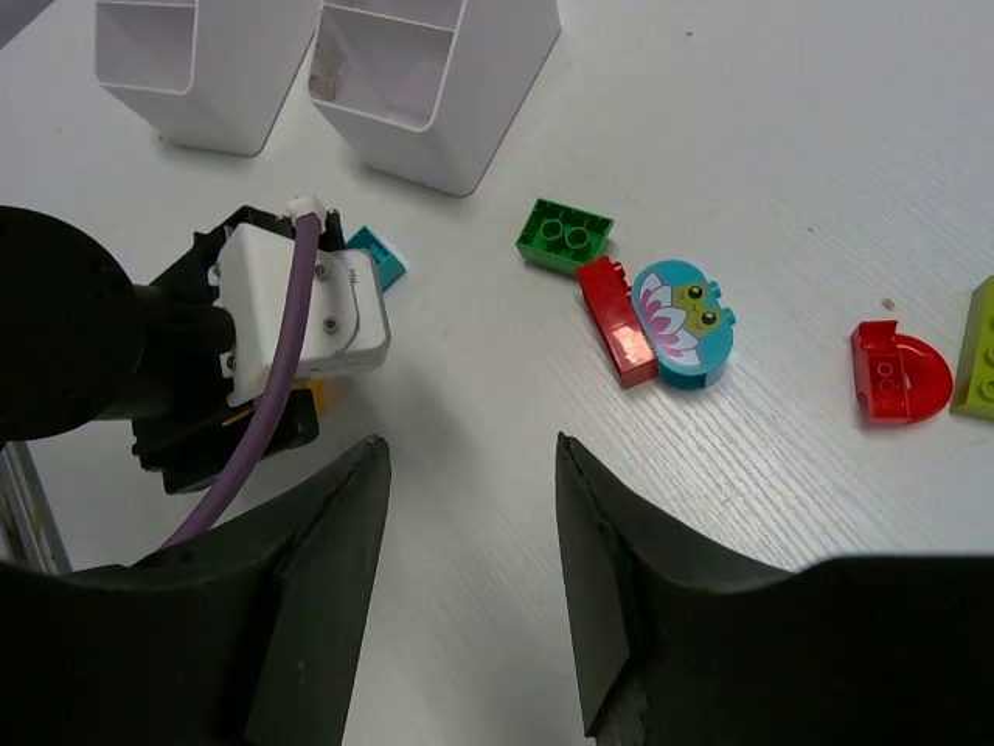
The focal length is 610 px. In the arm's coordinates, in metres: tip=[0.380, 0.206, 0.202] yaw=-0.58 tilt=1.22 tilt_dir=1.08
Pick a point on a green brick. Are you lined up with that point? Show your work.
Green brick: pixel (566, 233)
Spot straight below the gripper: (576, 522)
Gap right in the picture ~ 0.003 m
Gap up in the picture ~ 0.156 m
Picture right, in the arm's axes = (cos(yaw), sin(yaw)) = (cos(-0.58), sin(-0.58)) = (0.836, -0.548)
Picture up, in the arm's axes = (-sin(yaw), cos(yaw)) = (0.548, 0.836)
Move = gap right * picture right + gap up * picture up = 0.003 * (0.836, -0.548) + 0.156 * (0.548, 0.836) = (0.088, 0.129) m
Goal = tip + move = (0.380, 0.206) + (0.088, 0.129) = (0.468, 0.335) m
Length of the move = sqrt(0.088**2 + 0.129**2) = 0.156 m
Lined up (within 0.02 m)? 0.156 >= 0.02, so no
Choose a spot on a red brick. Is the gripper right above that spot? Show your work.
Red brick: pixel (615, 319)
Spot straight below the gripper: (576, 522)
Gap right in the picture ~ 0.028 m
Gap up in the picture ~ 0.097 m
Picture right, in the arm's axes = (cos(yaw), sin(yaw)) = (cos(-0.58), sin(-0.58)) = (0.836, -0.548)
Picture up, in the arm's axes = (-sin(yaw), cos(yaw)) = (0.548, 0.836)
Move = gap right * picture right + gap up * picture up = 0.028 * (0.836, -0.548) + 0.097 * (0.548, 0.836) = (0.077, 0.066) m
Goal = tip + move = (0.380, 0.206) + (0.077, 0.066) = (0.457, 0.272) m
Length of the move = sqrt(0.077**2 + 0.066**2) = 0.101 m
Lined up (within 0.02 m)? 0.101 >= 0.02, so no
